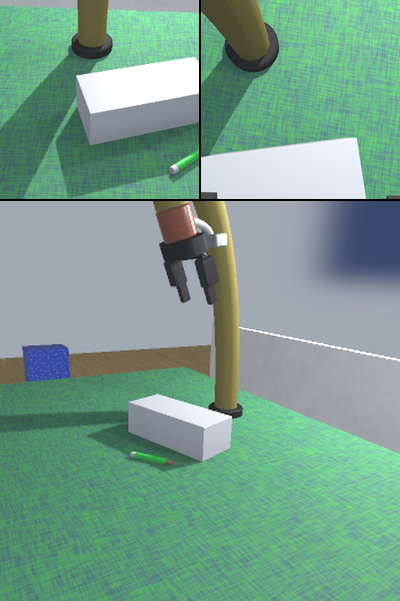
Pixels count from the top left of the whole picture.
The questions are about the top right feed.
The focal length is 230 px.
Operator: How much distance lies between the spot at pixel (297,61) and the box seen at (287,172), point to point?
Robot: 7.6 in.
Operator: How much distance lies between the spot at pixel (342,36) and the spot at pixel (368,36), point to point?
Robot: 1.9 in.
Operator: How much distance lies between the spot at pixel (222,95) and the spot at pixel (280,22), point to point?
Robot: 6.5 in.
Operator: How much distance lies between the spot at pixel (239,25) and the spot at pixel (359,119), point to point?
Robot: 9.8 in.
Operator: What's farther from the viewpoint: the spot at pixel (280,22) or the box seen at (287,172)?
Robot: The spot at pixel (280,22).
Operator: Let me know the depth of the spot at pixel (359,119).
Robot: 15.4 in.
